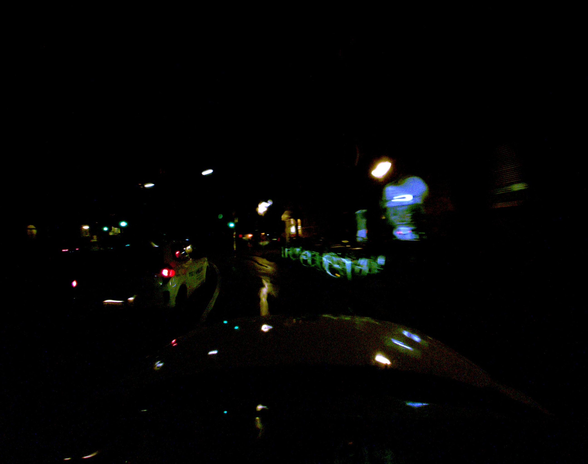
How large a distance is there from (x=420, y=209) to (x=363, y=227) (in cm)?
430

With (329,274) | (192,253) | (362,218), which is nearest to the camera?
(192,253)

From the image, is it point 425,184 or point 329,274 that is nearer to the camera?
point 329,274

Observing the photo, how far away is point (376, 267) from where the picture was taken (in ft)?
20.9

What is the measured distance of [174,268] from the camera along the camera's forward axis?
13.4 feet

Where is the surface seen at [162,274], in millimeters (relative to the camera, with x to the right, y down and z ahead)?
(-2280, 719, 3697)

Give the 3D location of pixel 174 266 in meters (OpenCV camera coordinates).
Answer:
(-2.32, 0.67, 4.12)

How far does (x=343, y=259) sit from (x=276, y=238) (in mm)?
24640

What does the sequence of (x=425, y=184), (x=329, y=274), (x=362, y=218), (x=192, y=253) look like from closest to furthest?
1. (x=192, y=253)
2. (x=329, y=274)
3. (x=425, y=184)
4. (x=362, y=218)

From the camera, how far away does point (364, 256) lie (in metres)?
6.05

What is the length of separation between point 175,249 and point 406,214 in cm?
974

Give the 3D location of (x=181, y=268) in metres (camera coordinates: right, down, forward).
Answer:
(-2.33, 0.74, 4.38)

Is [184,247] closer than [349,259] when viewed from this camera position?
Yes

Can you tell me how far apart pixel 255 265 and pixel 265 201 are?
51.0 m

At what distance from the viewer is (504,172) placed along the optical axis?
672 centimetres

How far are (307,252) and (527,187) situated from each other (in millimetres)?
6861

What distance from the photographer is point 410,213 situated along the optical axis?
10.3m

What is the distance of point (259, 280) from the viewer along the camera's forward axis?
721cm

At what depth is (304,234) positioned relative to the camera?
63.2ft

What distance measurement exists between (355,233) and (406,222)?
406 cm

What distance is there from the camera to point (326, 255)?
24.5 feet

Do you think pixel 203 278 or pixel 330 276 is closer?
pixel 203 278

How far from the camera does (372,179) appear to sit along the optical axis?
493 inches
